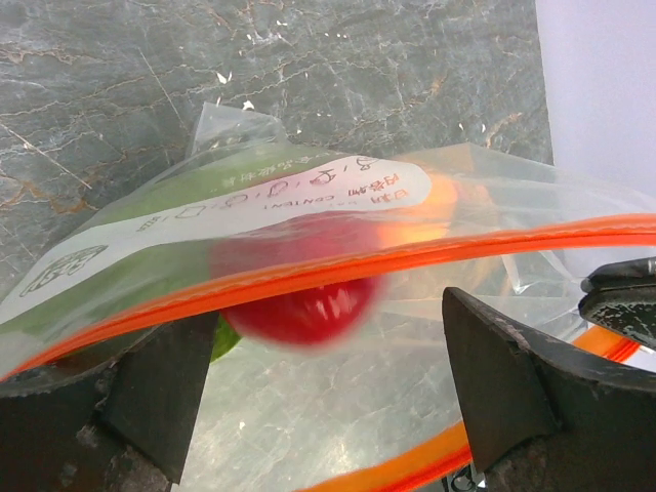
what is distance of pixel (607, 24) to the camera
Answer:
~0.541 m.
From the viewpoint of this shot, is pixel (323, 392) under 0.2 m away? (Y/N)
Answer:
N.
Please identify which of pixel (595, 261) and pixel (516, 358) is nearest the camera.
Answer:
Pixel (516, 358).
Is it pixel (137, 155) or pixel (401, 133) that's farther from the camera?
Answer:
Pixel (401, 133).
How far back from the lens is pixel (365, 40)?
Answer:
~0.366 m.
